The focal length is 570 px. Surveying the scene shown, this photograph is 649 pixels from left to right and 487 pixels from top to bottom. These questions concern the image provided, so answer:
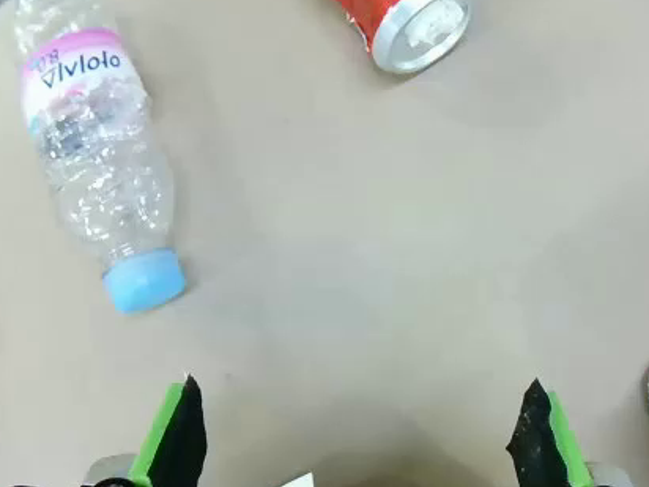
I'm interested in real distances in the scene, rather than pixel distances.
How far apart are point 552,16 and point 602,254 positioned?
95mm

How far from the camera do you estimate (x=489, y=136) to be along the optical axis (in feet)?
0.648

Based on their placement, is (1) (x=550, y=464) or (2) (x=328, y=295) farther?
(2) (x=328, y=295)

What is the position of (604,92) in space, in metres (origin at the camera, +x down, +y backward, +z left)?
(-0.059, -0.195, -0.106)

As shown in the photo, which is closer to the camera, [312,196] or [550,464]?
[550,464]

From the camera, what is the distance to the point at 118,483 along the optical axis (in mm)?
93

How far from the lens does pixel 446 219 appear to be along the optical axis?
19.4 centimetres

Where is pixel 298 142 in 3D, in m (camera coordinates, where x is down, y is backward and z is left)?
(-0.037, -0.206, 0.009)

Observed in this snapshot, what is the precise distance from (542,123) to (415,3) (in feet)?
0.207

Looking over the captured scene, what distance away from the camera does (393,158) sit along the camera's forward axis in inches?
7.88

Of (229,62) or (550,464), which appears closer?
(550,464)

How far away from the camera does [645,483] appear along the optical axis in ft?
0.577

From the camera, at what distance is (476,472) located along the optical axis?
184mm

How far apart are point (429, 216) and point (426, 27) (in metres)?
0.069

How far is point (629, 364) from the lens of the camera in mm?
182

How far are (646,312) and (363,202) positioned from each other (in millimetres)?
112

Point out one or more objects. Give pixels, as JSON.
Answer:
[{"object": "clear plastic bottle", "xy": [96, 136]}]

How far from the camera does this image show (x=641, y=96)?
194mm
